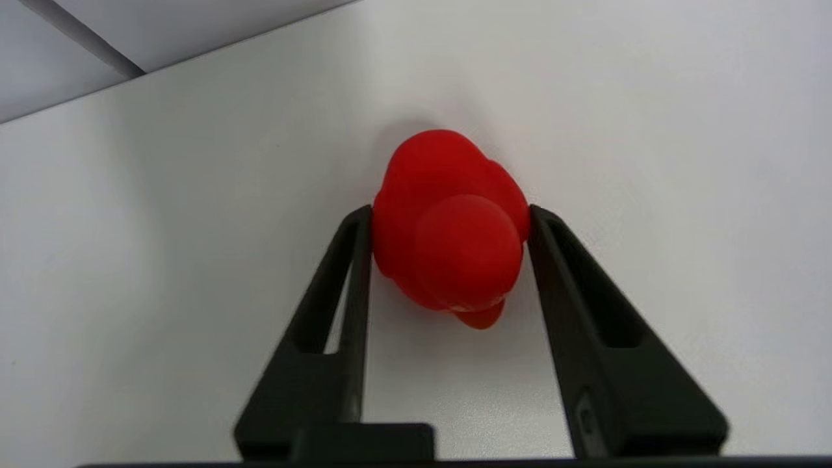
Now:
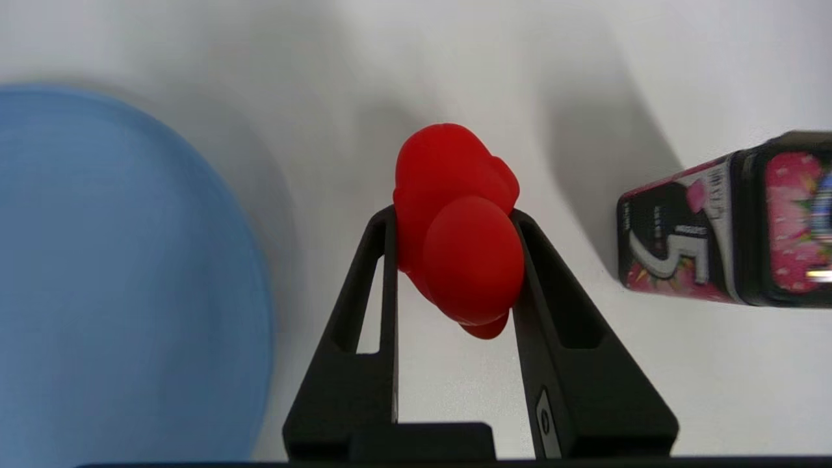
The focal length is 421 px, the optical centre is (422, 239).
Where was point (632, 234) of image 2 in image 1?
out of view
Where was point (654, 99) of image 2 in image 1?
out of view
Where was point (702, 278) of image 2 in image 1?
out of view
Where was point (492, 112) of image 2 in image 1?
out of view
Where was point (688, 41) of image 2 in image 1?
out of view
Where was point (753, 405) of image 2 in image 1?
out of view
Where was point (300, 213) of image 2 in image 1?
out of view
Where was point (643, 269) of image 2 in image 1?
out of view
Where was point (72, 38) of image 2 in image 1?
out of view
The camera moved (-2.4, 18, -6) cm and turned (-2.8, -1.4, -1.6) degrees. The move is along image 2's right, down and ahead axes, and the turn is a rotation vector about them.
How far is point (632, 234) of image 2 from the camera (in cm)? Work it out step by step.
Match in image 1: out of view, so can't triangulate
Depth ≈ 16.4 cm
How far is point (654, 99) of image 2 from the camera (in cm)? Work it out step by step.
Match in image 1: out of view, so can't triangulate
Depth ≈ 19.0 cm
